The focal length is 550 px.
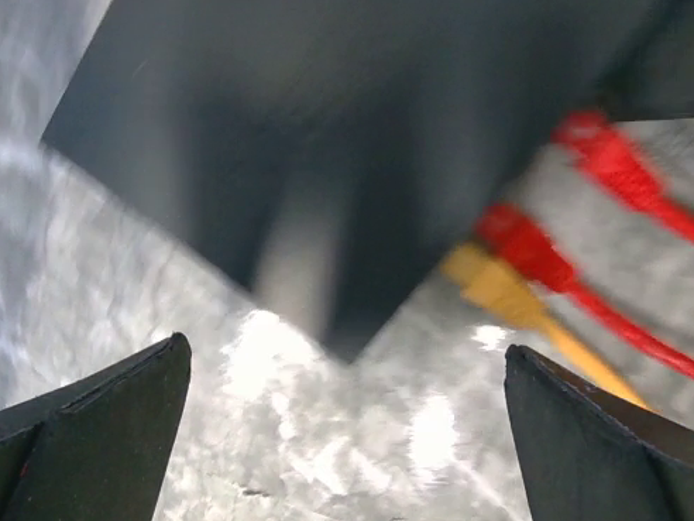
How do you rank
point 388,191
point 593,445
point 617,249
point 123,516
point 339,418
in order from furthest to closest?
point 339,418 > point 617,249 > point 388,191 > point 123,516 > point 593,445

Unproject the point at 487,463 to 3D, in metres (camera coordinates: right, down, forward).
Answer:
(0.049, 0.071, 0.188)

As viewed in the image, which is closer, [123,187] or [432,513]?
[123,187]

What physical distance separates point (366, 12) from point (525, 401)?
0.096m

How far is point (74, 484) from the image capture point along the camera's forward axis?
9.3 centimetres

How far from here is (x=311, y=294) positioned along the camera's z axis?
146 mm

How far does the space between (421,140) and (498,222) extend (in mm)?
41

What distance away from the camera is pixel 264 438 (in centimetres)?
19.3

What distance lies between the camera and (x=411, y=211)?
0.137 metres

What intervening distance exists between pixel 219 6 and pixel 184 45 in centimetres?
1.2

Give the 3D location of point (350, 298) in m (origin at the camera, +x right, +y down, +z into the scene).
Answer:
(0.001, 0.010, 0.146)

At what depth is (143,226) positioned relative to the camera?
17.3cm

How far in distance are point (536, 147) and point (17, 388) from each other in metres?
0.190

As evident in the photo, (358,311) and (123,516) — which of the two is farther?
(358,311)

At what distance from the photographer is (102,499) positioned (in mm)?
103

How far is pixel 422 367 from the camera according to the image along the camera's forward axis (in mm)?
179

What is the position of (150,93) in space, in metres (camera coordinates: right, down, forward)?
(-0.047, -0.039, 0.134)

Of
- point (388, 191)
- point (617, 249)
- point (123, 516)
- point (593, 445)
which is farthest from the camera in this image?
point (617, 249)

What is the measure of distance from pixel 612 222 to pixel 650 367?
2.01 inches

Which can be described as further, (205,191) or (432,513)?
(432,513)

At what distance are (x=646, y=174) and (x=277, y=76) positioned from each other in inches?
3.79

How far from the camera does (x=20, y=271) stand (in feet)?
0.599

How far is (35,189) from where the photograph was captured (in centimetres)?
17.3
